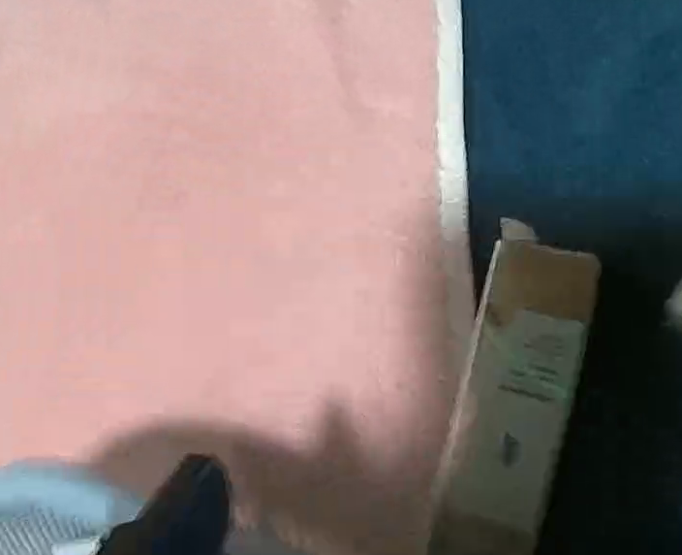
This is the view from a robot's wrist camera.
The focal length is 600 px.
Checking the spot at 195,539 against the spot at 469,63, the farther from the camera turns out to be the spot at 469,63.
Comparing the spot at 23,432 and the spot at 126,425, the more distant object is the spot at 23,432.
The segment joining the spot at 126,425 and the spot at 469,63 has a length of 19.5 centimetres.
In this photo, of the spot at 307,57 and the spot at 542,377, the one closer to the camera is the spot at 542,377.
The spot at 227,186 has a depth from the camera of 22.6 centimetres.
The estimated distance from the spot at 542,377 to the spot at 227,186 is 14.2 centimetres.
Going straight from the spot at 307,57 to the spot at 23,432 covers 23.6 centimetres.
